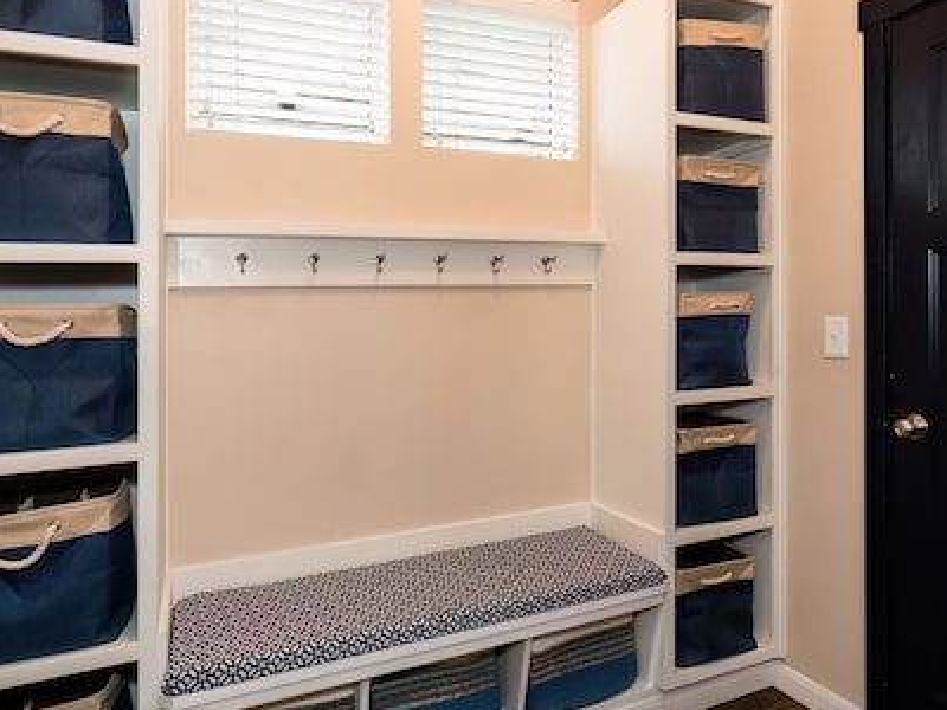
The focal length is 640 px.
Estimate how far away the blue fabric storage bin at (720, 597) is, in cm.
198.9
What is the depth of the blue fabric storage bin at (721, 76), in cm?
195.9
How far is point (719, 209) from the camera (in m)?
1.973
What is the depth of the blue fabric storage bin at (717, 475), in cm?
198.5
